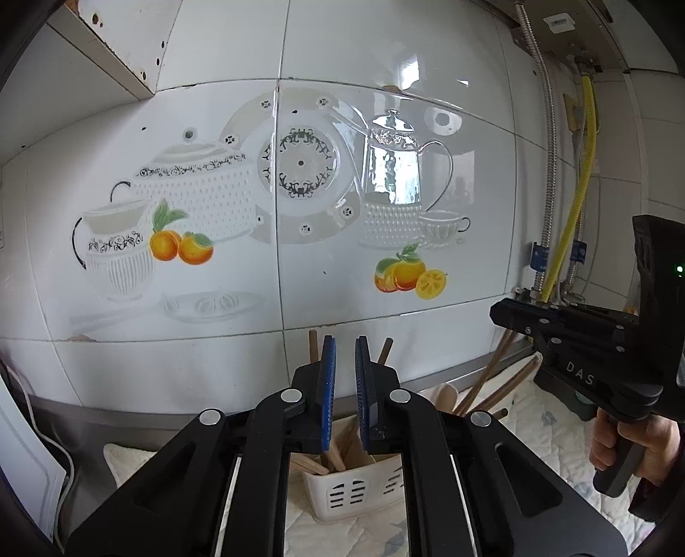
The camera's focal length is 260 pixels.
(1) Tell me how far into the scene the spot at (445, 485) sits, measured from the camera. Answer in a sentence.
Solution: The distance between the lens and the spot at (445, 485) is 0.042 meters.
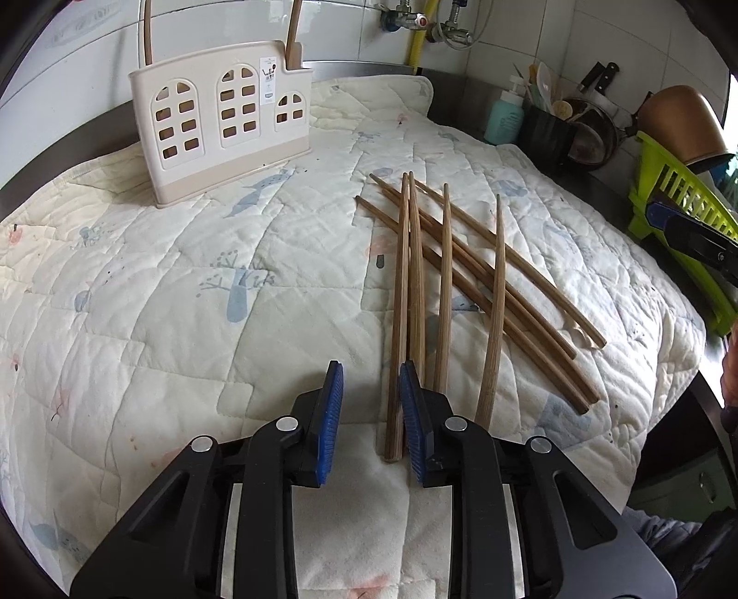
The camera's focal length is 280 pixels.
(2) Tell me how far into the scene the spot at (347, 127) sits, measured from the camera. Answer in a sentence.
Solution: The distance between the lens and the spot at (347, 127) is 0.378 meters.
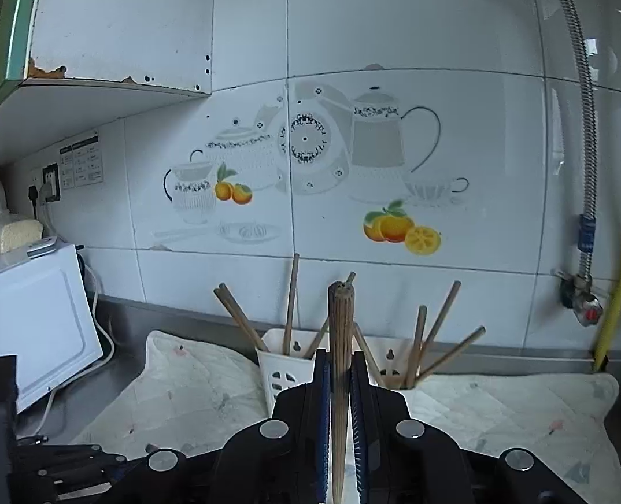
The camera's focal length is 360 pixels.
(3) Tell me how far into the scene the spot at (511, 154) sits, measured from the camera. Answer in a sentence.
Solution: The distance between the lens and the spot at (511, 154) is 0.364 meters.
